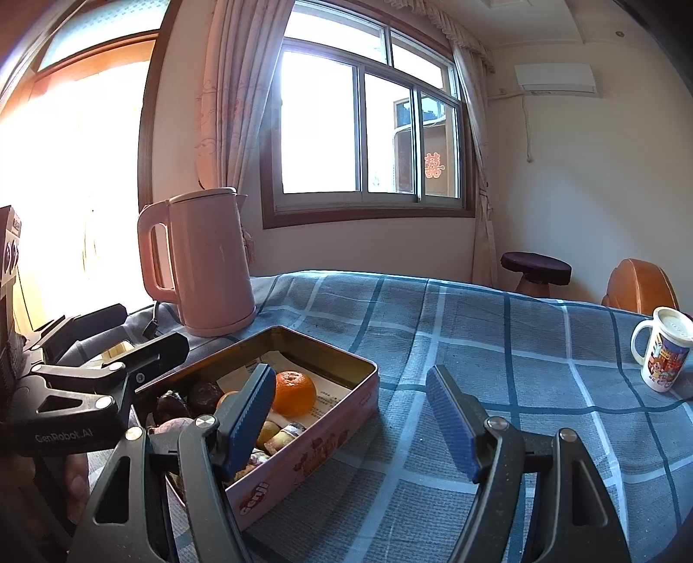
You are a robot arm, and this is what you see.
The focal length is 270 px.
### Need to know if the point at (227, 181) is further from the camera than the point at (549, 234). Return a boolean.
False

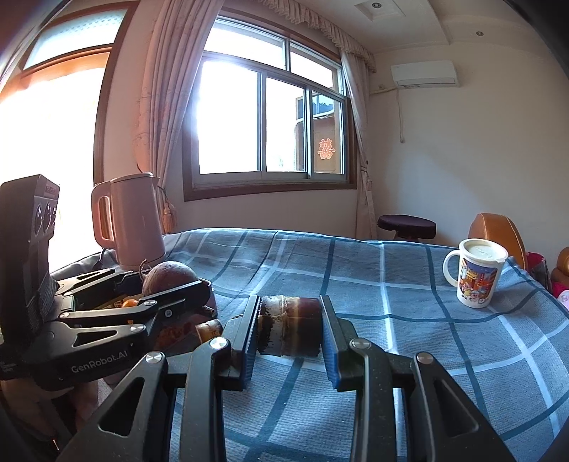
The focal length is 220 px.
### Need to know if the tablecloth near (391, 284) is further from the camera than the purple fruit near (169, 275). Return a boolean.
True

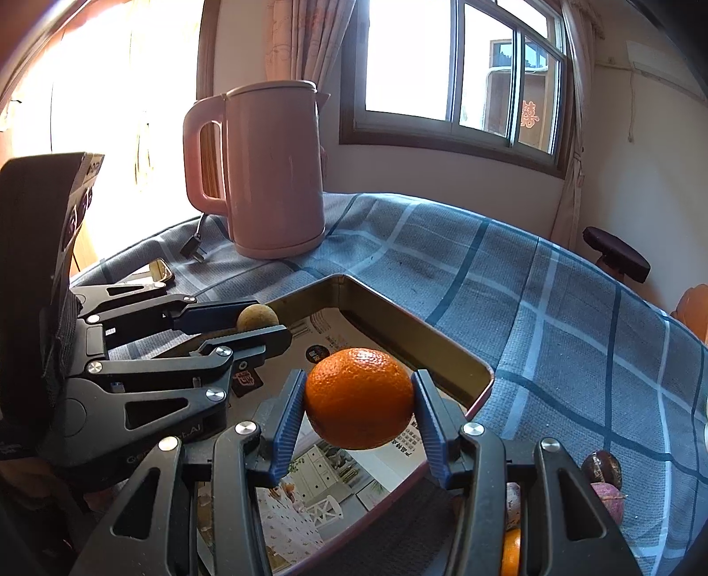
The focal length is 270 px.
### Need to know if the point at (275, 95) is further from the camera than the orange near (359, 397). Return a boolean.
True

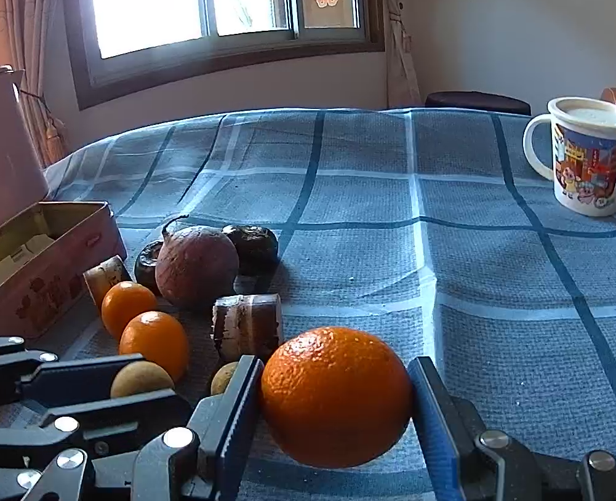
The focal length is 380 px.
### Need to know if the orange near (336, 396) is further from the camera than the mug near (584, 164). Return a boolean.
False

